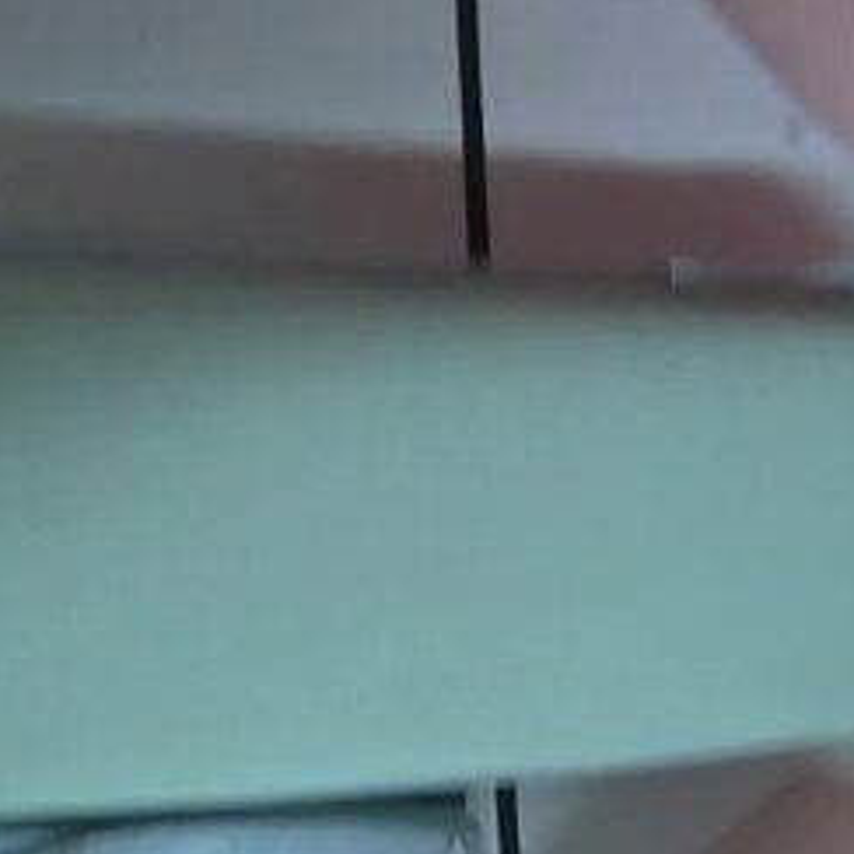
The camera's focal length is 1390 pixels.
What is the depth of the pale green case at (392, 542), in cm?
19.7
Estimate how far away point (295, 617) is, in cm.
18.8
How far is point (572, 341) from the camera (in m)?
0.199
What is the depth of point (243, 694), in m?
0.187
